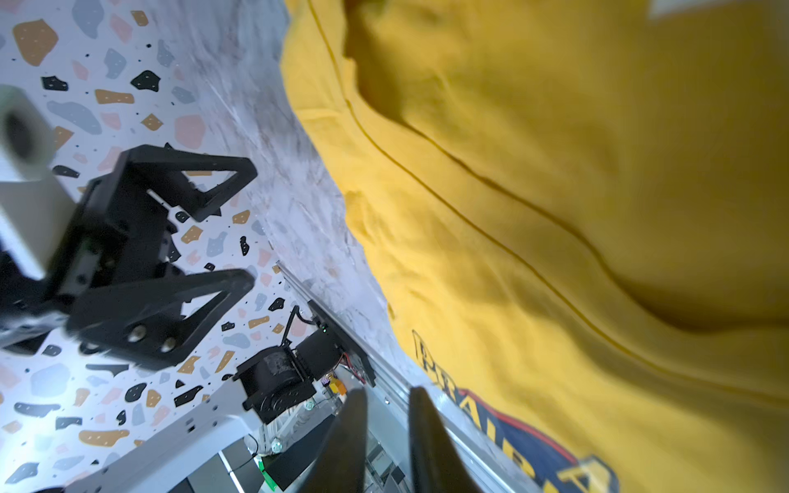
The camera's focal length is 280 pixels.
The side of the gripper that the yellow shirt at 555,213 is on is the right.
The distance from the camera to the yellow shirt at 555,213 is 7.1 centimeters.
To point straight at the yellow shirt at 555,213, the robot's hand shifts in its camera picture up.
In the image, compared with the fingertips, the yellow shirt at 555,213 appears higher.
